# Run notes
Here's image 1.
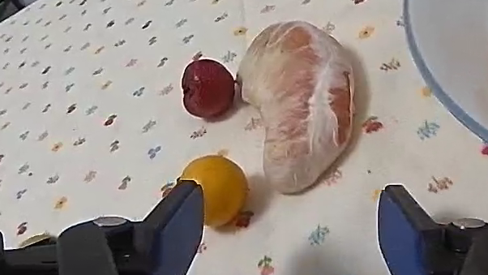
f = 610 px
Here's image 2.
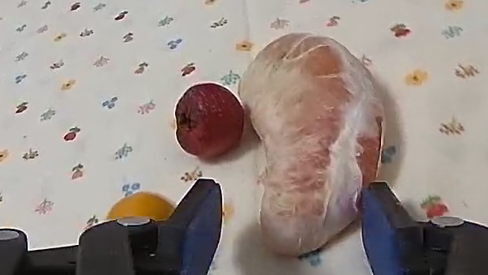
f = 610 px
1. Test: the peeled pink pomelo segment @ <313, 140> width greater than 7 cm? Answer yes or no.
No
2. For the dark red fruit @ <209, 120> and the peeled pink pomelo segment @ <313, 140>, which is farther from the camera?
The dark red fruit
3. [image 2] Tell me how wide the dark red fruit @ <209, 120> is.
2.6 cm
